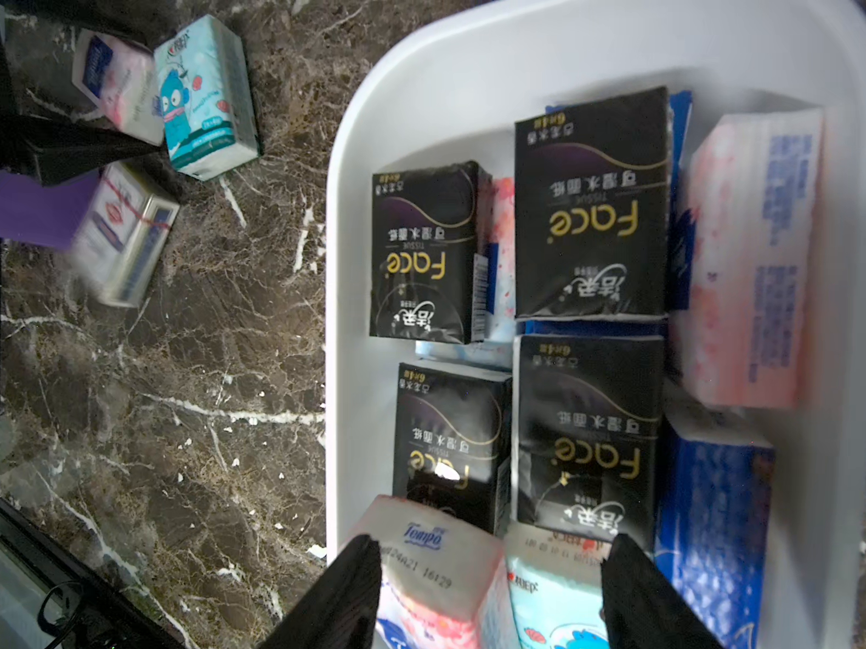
The off-center distance of the teal pack at (204, 87) from the gripper centerline is 0.171 metres left.
The off-center distance of the white storage box at (511, 58) from the gripper centerline is 0.007 metres right.
The approach depth from the fingertips to the teal pack at (204, 87) is about 0.197 metres.
The along-axis distance from the fingertips to the white storage box at (511, 58) works out to 0.090 metres.
